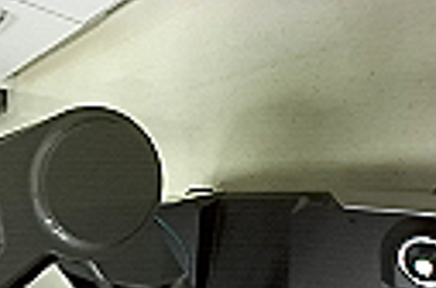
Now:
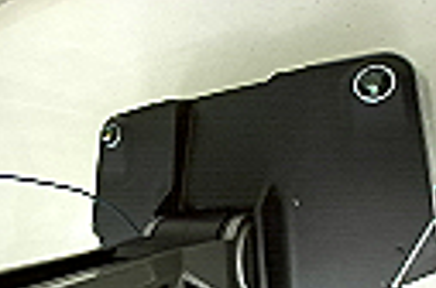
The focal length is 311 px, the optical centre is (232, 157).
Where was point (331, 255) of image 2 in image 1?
out of view
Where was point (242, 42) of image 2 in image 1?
[283, 112]
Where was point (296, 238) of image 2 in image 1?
out of view
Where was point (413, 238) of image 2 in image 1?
out of view
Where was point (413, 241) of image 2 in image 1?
out of view
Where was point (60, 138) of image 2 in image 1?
hidden
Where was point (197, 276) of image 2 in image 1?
out of view
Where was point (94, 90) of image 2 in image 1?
hidden
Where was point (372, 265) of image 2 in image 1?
out of view
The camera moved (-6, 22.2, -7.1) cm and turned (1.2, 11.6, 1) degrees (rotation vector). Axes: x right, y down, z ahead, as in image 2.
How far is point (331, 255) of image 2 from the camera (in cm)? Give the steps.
Match in image 1: out of view, so can't triangulate
Depth by eye ≈ 43.6 cm
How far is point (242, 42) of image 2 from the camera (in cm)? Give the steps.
Match in image 1: (283, 112)
Lens distortion: small
With the camera's turn undone = (283, 112) rotated by (-1.2, -11.6, -1) degrees = (219, 119)
Shift in y = 119 - 42 = 77 px
Pixels from centre = 119 - 157 = -38 px
Depth = (focal length * move down - pixels from centre * move ahead) / shift = (311 * 22.2 - (-38) * (-7.1)) / 77 = (6904.2 - 269.8) / 77 = 6634.4 / 77 = 86.2 cm
